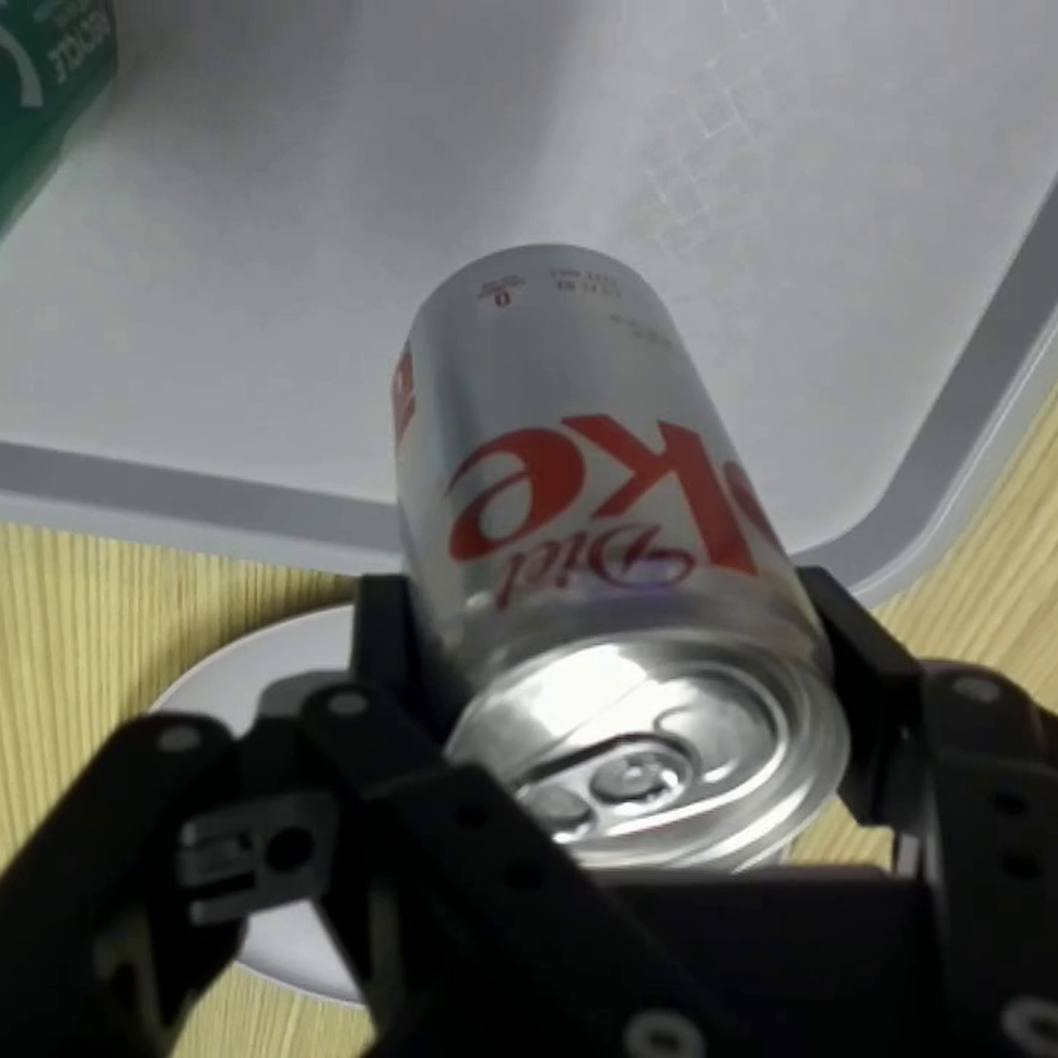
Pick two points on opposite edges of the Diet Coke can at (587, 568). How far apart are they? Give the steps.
Physical size: about 4.8 cm
Edge pixels: (421, 609), (768, 524)
Size in the image = sqrt((768 - 421)^2 + (609 - 524)^2) = 357 px
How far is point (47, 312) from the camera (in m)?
0.309
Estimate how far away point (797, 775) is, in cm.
13.7
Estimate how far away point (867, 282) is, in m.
0.290
